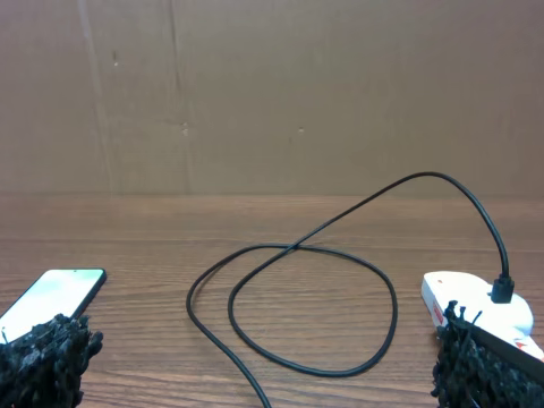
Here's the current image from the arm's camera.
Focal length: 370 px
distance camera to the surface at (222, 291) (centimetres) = 40.8
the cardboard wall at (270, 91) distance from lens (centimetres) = 57.8
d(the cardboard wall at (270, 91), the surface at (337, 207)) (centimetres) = 21.3
